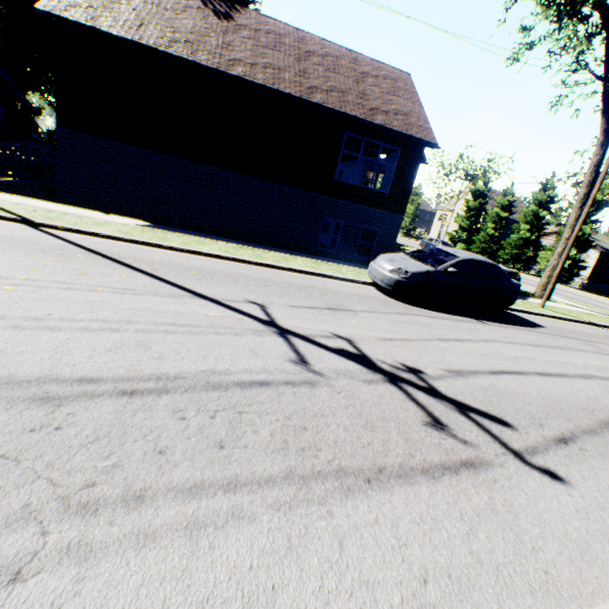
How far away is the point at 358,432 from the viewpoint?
123 inches

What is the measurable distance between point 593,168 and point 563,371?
15.5 meters

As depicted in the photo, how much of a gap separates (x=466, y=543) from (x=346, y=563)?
943mm

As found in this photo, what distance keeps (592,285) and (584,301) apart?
1981 cm

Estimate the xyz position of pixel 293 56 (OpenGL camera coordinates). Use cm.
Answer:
(-50, 1162, -1558)

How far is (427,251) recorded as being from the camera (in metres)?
10.2

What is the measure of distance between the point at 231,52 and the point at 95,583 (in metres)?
17.2

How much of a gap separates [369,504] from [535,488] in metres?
1.77

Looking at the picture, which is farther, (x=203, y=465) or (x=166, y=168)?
(x=166, y=168)

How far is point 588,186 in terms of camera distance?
53.2 feet

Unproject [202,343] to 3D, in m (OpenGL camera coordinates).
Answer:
(-1.27, -0.50, -4.09)

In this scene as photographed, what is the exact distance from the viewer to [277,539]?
195cm

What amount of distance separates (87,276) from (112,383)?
330cm

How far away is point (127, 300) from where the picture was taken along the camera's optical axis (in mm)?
4848

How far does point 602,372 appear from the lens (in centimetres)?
697

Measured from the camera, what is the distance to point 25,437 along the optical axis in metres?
2.23

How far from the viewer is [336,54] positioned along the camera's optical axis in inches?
683

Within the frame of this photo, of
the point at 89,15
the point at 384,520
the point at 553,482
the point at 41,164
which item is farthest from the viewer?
the point at 41,164

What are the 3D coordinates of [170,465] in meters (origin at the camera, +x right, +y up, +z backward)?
(-0.94, -1.13, -2.28)

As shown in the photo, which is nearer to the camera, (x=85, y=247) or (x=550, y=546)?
(x=550, y=546)

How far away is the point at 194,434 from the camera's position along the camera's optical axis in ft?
8.53

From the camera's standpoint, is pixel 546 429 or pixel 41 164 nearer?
pixel 546 429

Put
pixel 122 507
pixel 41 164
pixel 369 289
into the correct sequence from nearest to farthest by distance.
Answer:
pixel 122 507 < pixel 369 289 < pixel 41 164
